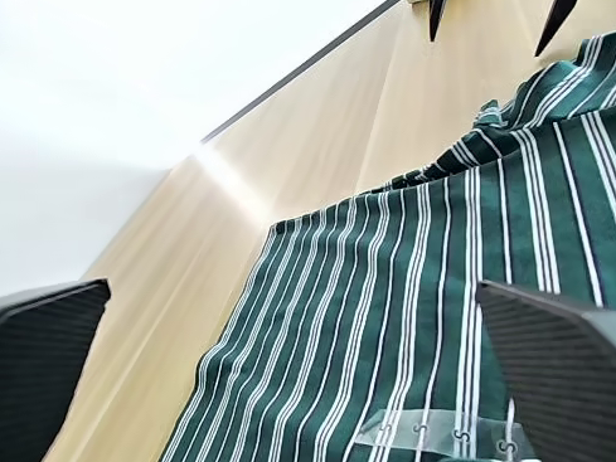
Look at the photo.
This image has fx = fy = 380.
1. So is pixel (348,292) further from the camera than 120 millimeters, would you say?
Yes
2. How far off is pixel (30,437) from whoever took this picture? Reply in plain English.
About 62 millimeters from the camera.
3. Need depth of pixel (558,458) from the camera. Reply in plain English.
64 millimeters.
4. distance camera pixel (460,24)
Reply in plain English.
It's roughly 469 millimeters from the lens.
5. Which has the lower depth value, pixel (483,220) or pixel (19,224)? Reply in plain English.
Pixel (483,220) is closer.
